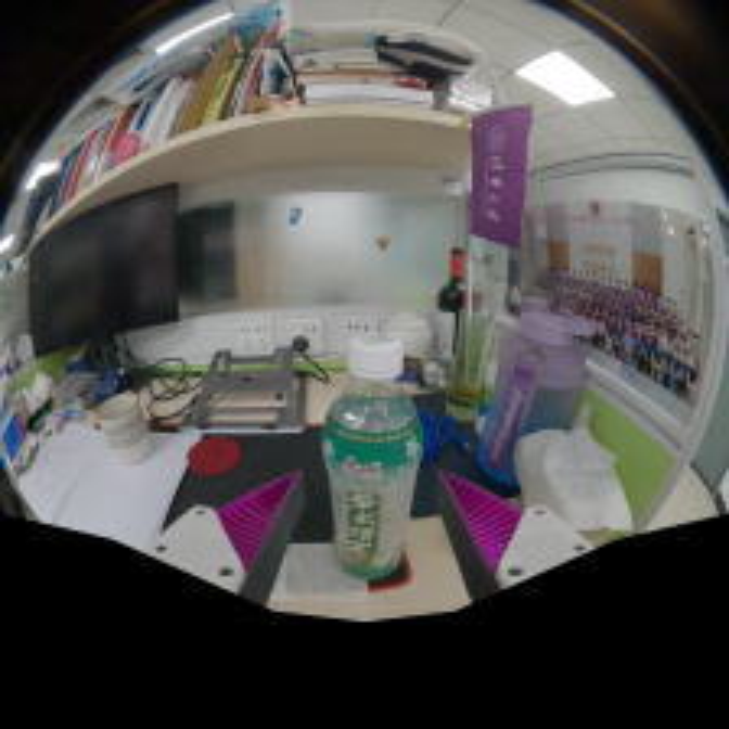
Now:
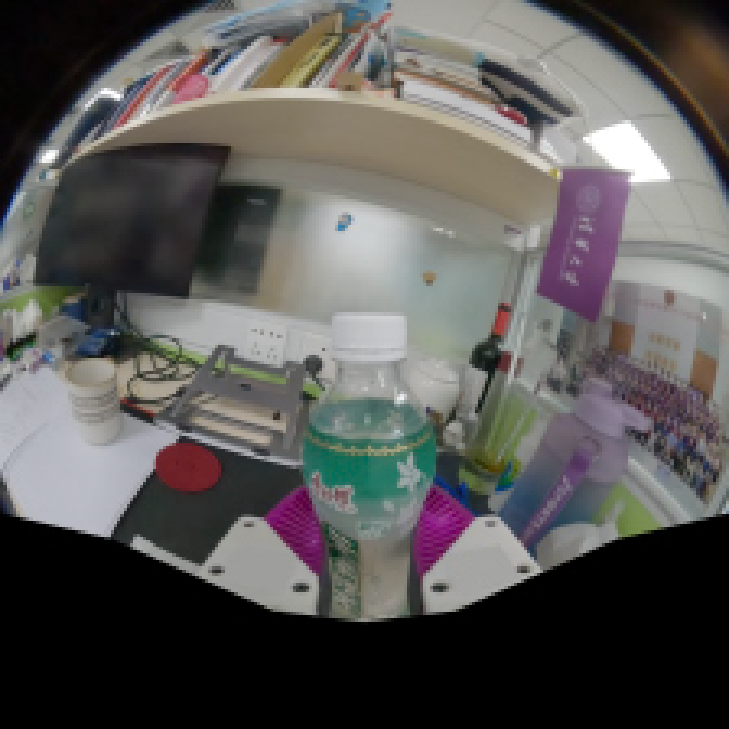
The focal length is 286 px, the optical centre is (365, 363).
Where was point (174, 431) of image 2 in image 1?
[196, 432]
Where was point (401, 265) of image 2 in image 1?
[355, 238]
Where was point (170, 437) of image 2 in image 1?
[194, 438]
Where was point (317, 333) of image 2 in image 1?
[296, 317]
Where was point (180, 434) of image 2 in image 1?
[202, 433]
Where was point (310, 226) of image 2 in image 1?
[266, 227]
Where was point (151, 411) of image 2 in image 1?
[174, 423]
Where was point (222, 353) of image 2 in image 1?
[221, 357]
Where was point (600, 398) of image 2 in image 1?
[537, 313]
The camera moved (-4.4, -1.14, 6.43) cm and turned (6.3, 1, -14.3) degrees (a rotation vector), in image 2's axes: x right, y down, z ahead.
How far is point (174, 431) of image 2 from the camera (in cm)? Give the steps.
Match in image 1: (196, 432)
Lens distortion: too large to triangulate
Depth by eye ≈ 31.9 cm
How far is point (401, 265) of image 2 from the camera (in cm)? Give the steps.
Match in image 1: (355, 238)
Lens distortion: too large to triangulate
Depth by eye ≈ 53.1 cm
